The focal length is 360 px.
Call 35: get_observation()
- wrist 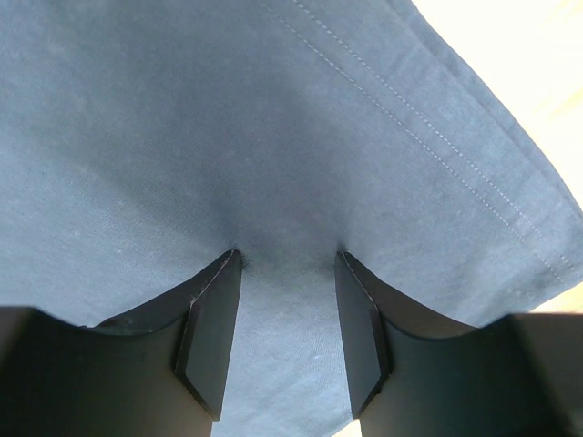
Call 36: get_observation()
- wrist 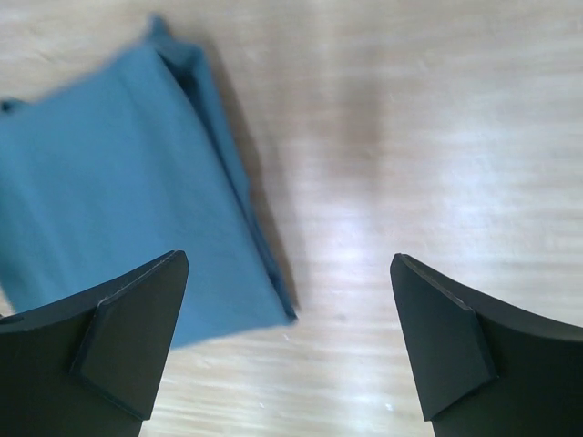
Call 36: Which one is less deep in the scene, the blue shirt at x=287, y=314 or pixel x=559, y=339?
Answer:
pixel x=559, y=339
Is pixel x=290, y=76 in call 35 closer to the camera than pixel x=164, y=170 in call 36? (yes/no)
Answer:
yes
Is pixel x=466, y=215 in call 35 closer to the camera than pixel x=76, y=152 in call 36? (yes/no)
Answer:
yes
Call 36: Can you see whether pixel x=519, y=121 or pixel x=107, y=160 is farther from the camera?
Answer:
pixel x=107, y=160
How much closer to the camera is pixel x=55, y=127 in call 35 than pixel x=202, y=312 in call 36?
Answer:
14.2 centimetres
